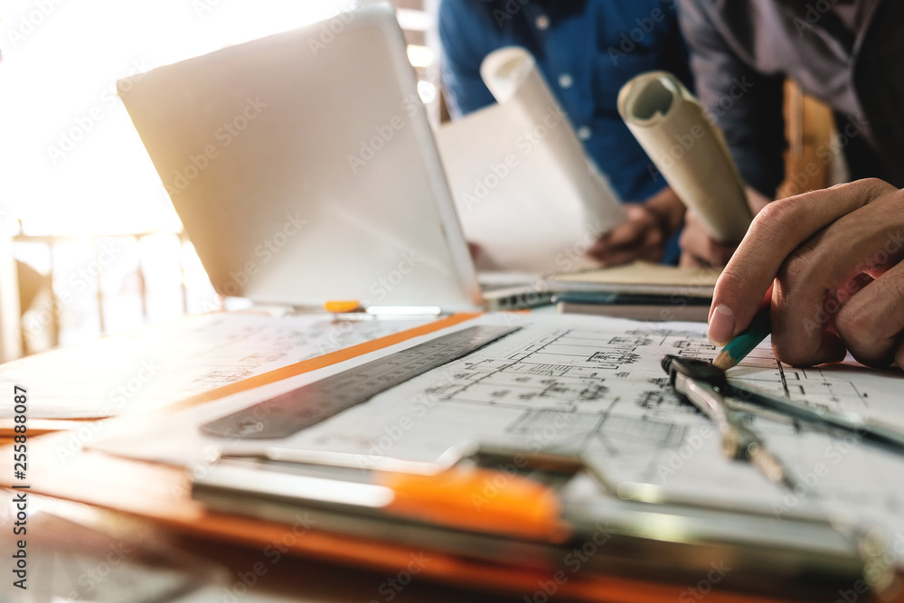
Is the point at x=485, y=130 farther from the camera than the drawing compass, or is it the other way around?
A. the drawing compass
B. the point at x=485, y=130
B. the point at x=485, y=130
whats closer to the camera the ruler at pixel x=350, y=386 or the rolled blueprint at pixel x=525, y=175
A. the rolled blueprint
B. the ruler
B. the ruler
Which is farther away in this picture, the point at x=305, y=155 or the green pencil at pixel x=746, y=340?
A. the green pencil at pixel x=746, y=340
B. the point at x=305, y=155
B. the point at x=305, y=155
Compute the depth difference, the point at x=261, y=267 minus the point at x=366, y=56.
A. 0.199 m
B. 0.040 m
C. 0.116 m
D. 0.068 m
A. 0.199 m
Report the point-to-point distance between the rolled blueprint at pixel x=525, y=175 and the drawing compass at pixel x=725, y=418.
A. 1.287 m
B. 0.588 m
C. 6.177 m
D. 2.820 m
B. 0.588 m
